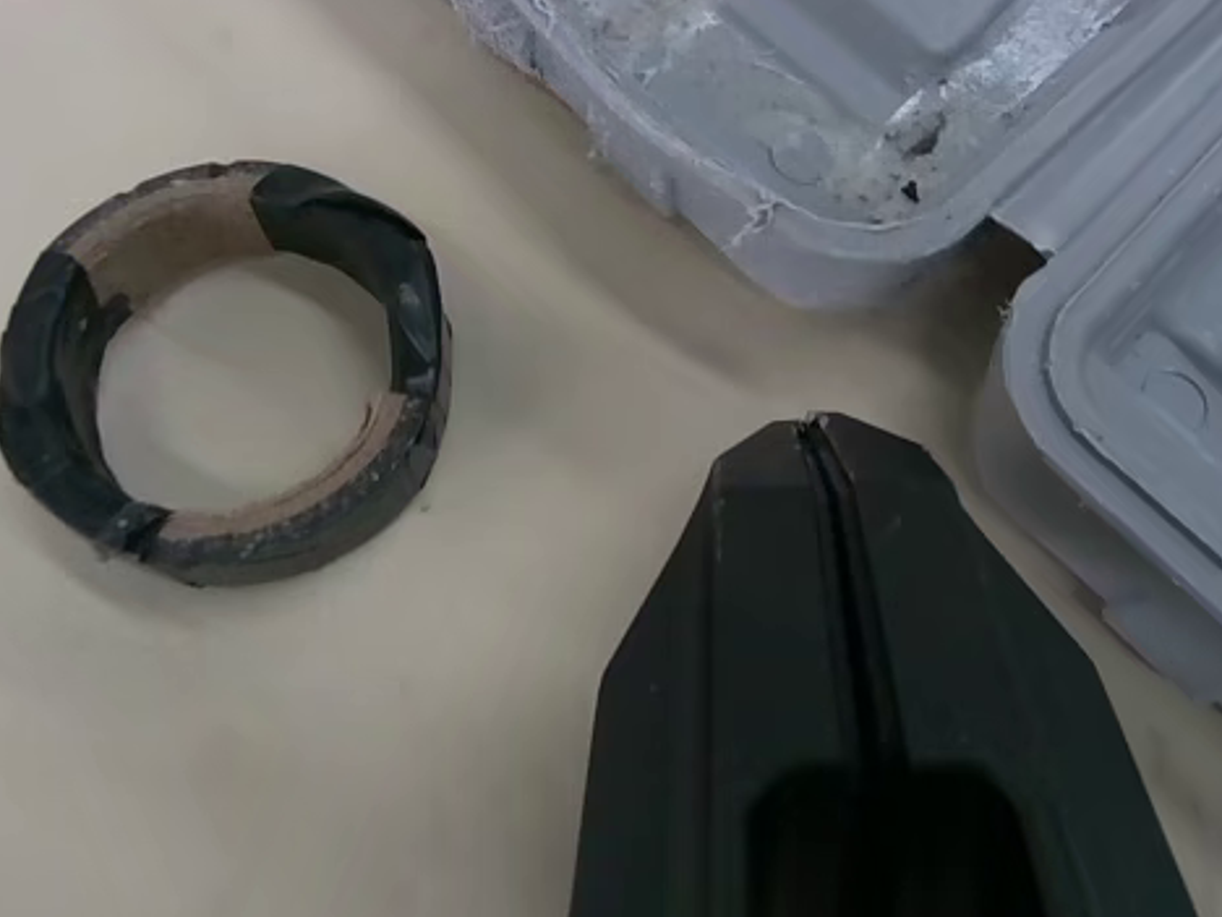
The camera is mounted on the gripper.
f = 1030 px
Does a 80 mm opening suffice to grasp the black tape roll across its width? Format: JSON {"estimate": true}
